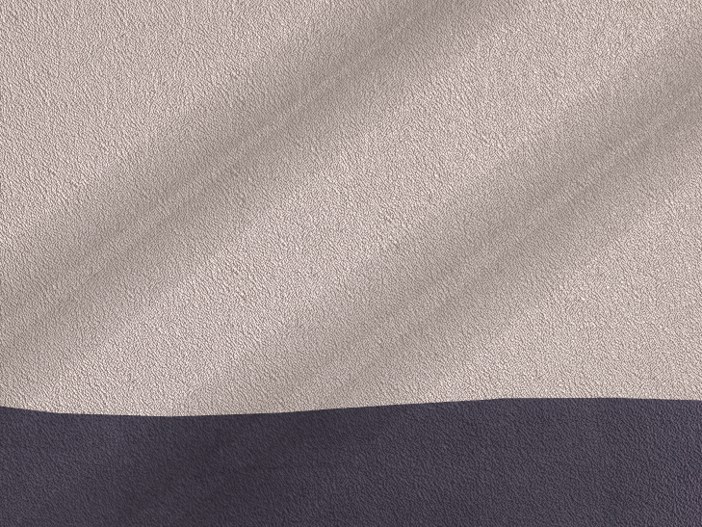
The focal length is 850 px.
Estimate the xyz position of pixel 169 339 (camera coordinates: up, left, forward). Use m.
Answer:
(-0.08, 0.19, 0.89)

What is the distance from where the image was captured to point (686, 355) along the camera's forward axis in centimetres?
91

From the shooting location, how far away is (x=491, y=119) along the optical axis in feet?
3.01

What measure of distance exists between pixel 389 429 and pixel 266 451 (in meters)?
0.13

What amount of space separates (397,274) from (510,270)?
0.39ft

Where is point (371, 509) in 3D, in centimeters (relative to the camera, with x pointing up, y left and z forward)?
(-25, -2, 87)

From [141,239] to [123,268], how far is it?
4 cm

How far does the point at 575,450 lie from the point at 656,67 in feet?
1.35

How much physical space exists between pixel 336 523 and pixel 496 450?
7.2 inches

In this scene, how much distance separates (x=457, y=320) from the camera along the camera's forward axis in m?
0.91

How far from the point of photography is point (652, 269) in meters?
0.91

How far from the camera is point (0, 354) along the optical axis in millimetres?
885

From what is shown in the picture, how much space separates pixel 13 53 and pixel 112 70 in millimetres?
105

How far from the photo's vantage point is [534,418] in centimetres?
90

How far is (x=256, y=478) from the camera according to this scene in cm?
87

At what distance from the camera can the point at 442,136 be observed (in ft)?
3.00

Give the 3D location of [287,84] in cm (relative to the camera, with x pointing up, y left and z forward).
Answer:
(19, 7, 91)

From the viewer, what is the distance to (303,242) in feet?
2.96
